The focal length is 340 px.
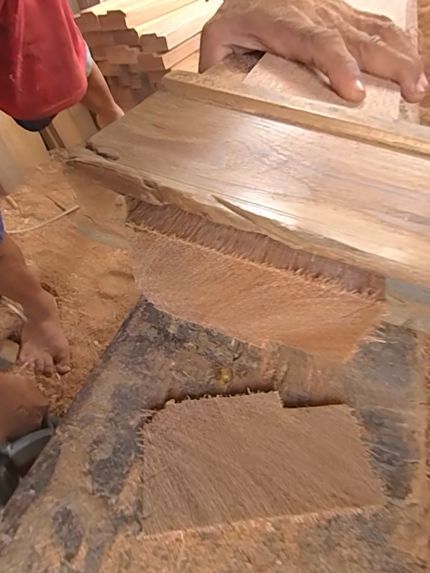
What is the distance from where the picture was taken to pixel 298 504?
0.492 ft

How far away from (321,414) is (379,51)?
0.826ft

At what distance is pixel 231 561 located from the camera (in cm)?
14.2

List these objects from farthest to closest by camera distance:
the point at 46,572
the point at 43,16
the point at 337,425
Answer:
the point at 43,16
the point at 337,425
the point at 46,572

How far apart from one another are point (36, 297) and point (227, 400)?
0.71m

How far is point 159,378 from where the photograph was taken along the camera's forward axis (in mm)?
188

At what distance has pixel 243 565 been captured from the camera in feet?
0.46

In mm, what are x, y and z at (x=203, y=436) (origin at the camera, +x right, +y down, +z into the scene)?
(-5, 72, 165)

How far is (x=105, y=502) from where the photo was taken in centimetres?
15.2

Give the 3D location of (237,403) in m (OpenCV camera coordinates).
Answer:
(0.011, 0.060, 0.177)

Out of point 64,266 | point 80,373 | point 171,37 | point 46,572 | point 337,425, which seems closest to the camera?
point 46,572

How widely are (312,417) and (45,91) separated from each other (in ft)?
2.30

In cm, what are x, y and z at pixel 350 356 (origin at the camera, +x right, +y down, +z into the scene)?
(5.9, 3.1, 15.0)

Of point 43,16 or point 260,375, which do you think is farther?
point 43,16

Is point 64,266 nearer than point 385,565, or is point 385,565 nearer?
point 385,565

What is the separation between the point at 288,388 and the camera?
0.19m

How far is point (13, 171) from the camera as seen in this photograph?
1.24 meters

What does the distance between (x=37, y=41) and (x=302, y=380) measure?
66.9 centimetres

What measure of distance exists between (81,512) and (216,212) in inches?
5.50

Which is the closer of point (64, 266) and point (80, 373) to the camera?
point (80, 373)

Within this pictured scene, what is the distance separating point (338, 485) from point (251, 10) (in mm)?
319

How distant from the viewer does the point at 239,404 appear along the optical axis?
0.18 metres

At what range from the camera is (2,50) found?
1.641 ft
